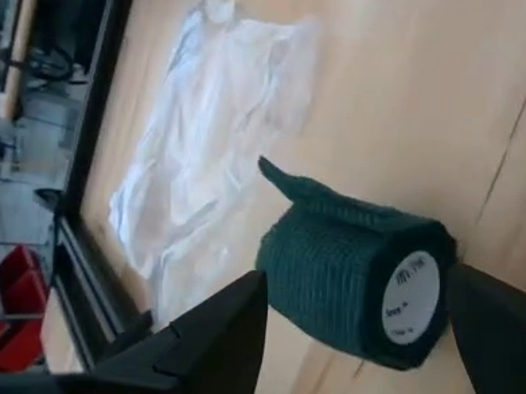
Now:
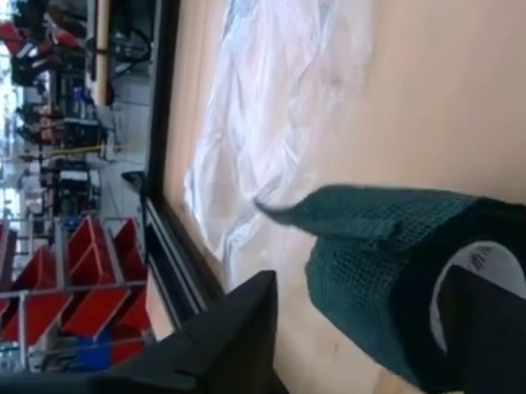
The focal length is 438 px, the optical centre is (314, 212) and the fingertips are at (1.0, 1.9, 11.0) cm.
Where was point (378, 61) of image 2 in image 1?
[315, 110]
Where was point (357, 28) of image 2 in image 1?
[299, 82]
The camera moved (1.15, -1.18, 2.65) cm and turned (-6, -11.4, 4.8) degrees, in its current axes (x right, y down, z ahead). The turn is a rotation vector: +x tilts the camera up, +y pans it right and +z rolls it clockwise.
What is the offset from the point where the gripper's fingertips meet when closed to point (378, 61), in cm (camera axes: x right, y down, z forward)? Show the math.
In image 1: (315, 110)
Lens distortion: small
Without the rotation = (315, 110) rotated by (6, 11.4, -4.8) degrees = (394, 54)
Shift in x = 394 − 378 = 16 px
Pixels from centre = 394 − 314 = 80 px
Depth = (focal length × move right − pixels from centre × move ahead) / shift = (438 × 1.15 − 80 × 2.65) / 16 = (503.7 − 212) / 16 = 291.7 / 16 = 18.2 cm
Right of the camera = (x − centre x) × depth / focal length = (378 − 314) × 18.2 / 438 = 2.7 cm
Down from the camera = (y − centre y) × depth / focal length = (61 − 212) × 18.2 / 438 = -6.3 cm
From the fingertips = (right, down, depth) − fingertips = (2.7, -6.3, 18.2) − (1.0, 1.9, 11.0) = (1.7, -8.2, 7.2) cm
Would the fingertips close on that exact spot? no
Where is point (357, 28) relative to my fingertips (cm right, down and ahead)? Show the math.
In image 1: (299, 82)
Lens distortion: small
Without the rotation = (299, 82) rotated by (6, 11.4, -4.8) degrees = (374, 27)
Shift in x = 374 − 357 = 17 px
Pixels from centre = 374 − 314 = 60 px
Depth = (focal length × move right − pixels from centre × move ahead) / shift = (438 × 1.15 − 60 × 2.65) / 17 = (503.7 − 159) / 17 = 344.7 / 17 = 20.3 cm
Right of the camera = (x − centre x) × depth / focal length = (357 − 314) × 20.3 / 438 = 2.0 cm
Down from the camera = (y − centre y) × depth / focal length = (28 − 212) × 20.3 / 438 = -8.5 cm
From the fingertips = (right, down, depth) − fingertips = (2.0, -8.5, 20.3) − (1.0, 1.9, 11.0) = (1.0, -10.4, 9.3) cm
Would the fingertips close on that exact spot? no
